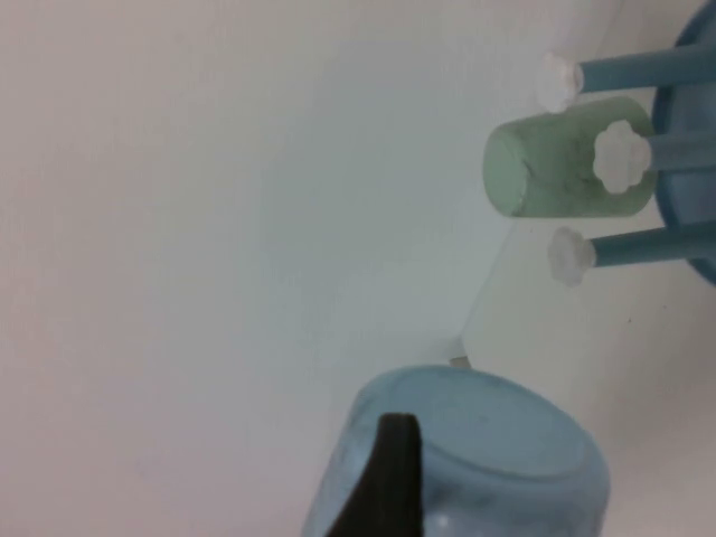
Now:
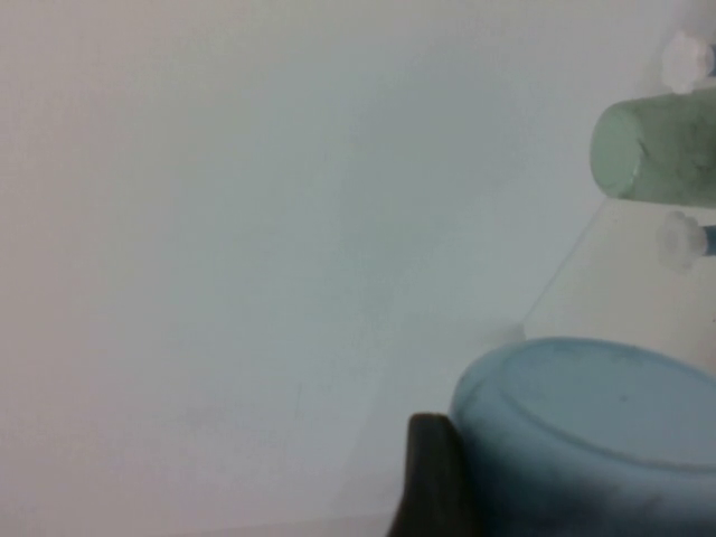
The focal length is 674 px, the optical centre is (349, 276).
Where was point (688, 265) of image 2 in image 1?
[581, 280]
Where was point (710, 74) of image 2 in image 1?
[583, 91]
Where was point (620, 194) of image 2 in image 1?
[513, 213]
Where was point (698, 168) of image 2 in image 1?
[583, 182]
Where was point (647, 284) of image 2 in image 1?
[570, 288]
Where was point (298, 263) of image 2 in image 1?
[223, 302]
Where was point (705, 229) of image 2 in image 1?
[592, 242]
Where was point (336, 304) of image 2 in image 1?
[269, 339]
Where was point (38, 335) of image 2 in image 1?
out of view
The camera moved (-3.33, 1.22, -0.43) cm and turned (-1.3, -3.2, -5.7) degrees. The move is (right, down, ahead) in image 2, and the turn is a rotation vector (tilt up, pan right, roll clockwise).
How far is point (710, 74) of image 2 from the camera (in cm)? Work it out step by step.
Same point in image 1: (583, 91)
Lens distortion: small
With the camera's turn undone = (583, 91) rotated by (1.3, 3.2, 5.7) degrees = (646, 97)
Parallax in x = 646 - 710 = -64 px
Pixels from centre = 646 - 349 = 297 px
Depth = (focal length * move right - pixels from centre * move ahead) / parallax = (674 * (-3.33) - 297 * (-0.43)) / (-64) = (-2244.42 - (-127.71)) / (-64) = -2116.71 / (-64) = 33.1 cm
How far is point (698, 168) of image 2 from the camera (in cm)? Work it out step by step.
Same point in image 1: (583, 182)
Lens distortion: small
With the camera's turn undone = (583, 182) rotated by (1.3, 3.2, 5.7) degrees = (636, 190)
Parallax in x = 636 - 698 = -62 px
Pixels from centre = 636 - 349 = 287 px
Depth = (focal length * move right - pixels from centre * move ahead) / parallax = (674 * (-3.33) - 287 * (-0.43)) / (-62) = (-2244.42 - (-123.41)) / (-62) = -2121.01 / (-62) = 34.2 cm
